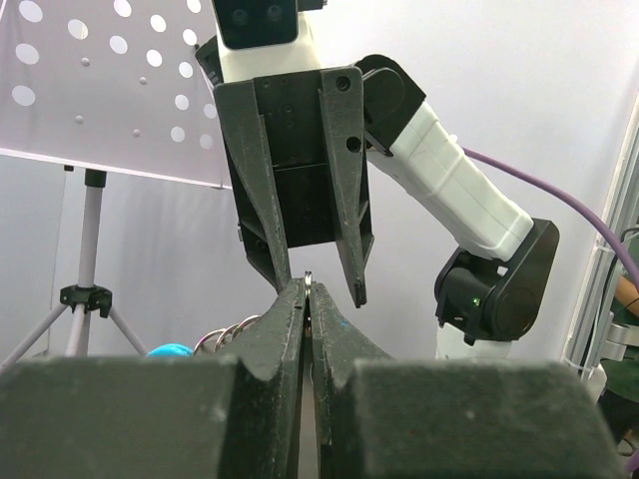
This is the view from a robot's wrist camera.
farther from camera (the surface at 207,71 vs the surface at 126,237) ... surface at 126,237
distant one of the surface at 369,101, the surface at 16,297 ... surface at 16,297
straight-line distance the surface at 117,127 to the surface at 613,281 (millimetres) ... 786
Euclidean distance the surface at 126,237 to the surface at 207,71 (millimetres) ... 598
